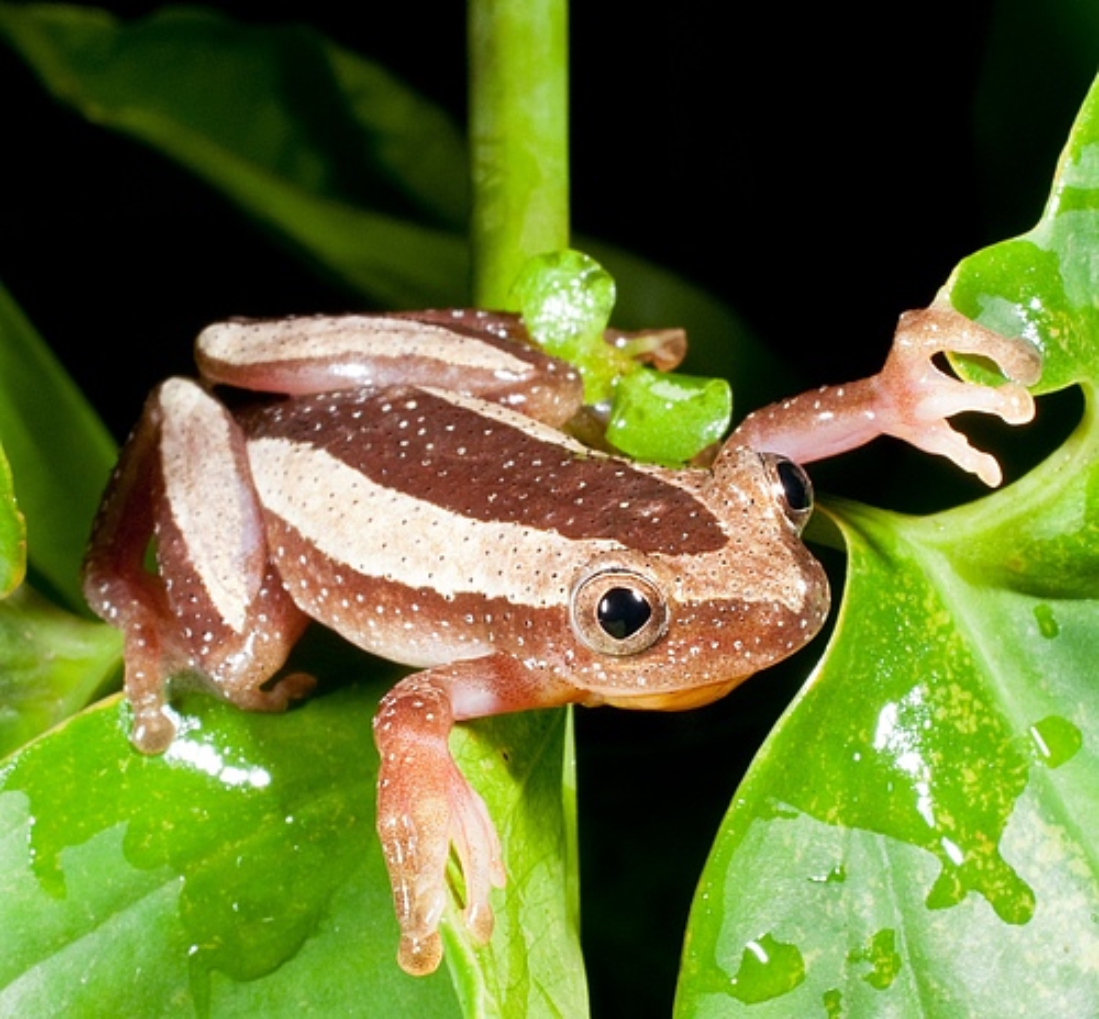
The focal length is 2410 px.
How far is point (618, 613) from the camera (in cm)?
9.7
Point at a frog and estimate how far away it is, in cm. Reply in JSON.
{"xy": [473, 545], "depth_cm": 10.4}
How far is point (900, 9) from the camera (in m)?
0.13
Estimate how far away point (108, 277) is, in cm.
14.9
